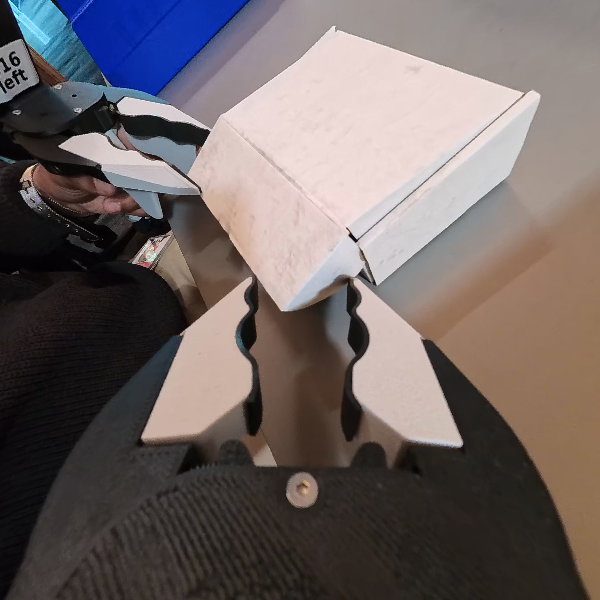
Question: nearer the camera? pixel x=67, y=166 or pixel x=42, y=252
Answer: Pixel x=67, y=166 is nearer the lens.

Question: nearer the camera? pixel x=322, y=222 or pixel x=165, y=164
Answer: Pixel x=322, y=222 is nearer the lens.

Question: nearer the camera? pixel x=564, y=374 or pixel x=410, y=469
Answer: Pixel x=410, y=469 is nearer the lens.

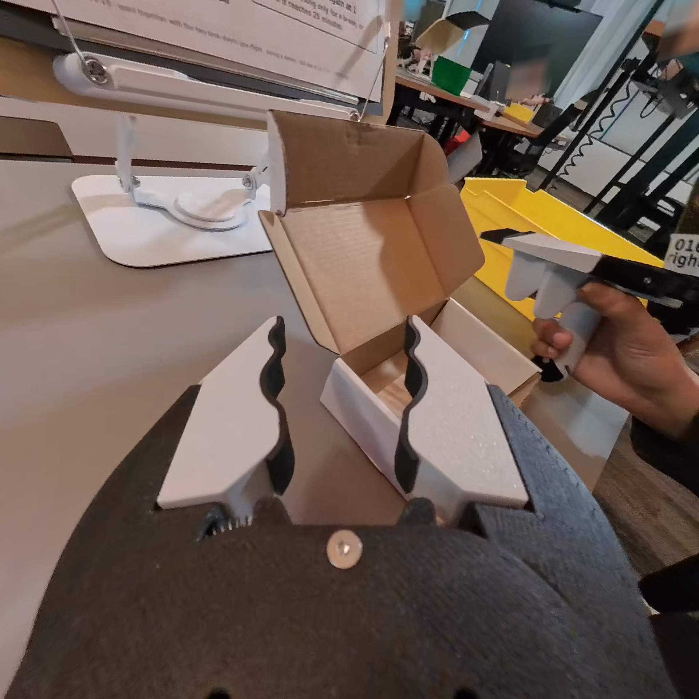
Question: nearer the camera? pixel x=50, y=369 or pixel x=83, y=188
Answer: Pixel x=50, y=369 is nearer the lens.

Question: nearer the camera? pixel x=315, y=176 or pixel x=284, y=442
Answer: Pixel x=284, y=442 is nearer the lens.

Question: nearer the camera? pixel x=111, y=14 or pixel x=278, y=24
Answer: Pixel x=111, y=14 is nearer the lens.

